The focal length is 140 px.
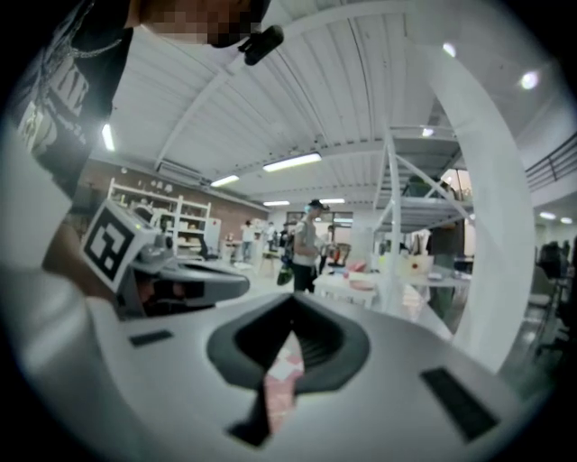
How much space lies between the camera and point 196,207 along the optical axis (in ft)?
13.151

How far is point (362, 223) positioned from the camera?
15.550ft

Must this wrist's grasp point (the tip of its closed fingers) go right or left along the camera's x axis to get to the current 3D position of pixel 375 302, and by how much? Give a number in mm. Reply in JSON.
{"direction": "right", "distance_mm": 807}

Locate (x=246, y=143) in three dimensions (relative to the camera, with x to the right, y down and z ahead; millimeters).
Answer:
(-933, -1676, 2415)

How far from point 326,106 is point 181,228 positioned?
468.1cm

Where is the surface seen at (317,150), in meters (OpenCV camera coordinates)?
(0.483, -1.482, 2.400)

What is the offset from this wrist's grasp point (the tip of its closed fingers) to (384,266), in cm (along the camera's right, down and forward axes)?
(66.9, 23.4, 74.4)

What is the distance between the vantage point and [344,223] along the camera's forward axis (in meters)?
4.949

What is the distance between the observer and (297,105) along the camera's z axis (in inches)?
58.13

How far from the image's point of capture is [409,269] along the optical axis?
591 millimetres

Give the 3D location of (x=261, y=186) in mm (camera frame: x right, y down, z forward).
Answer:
(-1130, -1485, 4784)

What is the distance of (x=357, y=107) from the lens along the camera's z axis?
1.362 m

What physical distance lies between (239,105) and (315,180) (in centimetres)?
283.0

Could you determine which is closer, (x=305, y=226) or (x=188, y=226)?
(x=305, y=226)

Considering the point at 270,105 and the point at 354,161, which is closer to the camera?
the point at 270,105

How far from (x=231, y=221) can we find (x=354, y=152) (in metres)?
5.046

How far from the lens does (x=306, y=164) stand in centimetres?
312.3

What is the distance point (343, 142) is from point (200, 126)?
2.585 m

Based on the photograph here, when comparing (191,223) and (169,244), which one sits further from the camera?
(191,223)

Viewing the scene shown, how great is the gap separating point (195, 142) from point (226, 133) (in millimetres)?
864

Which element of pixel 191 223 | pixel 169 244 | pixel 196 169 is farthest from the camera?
pixel 191 223

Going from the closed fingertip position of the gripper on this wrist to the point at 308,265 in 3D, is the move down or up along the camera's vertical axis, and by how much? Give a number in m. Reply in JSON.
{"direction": "down", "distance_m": 0.387}

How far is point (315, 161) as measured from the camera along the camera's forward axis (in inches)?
116.59

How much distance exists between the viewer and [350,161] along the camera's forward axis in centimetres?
269.8

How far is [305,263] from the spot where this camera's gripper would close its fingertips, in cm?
143.6

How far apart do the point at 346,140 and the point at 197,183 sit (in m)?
4.502

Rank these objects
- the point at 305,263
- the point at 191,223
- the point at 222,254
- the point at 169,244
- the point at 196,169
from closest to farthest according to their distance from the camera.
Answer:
the point at 169,244
the point at 305,263
the point at 196,169
the point at 191,223
the point at 222,254
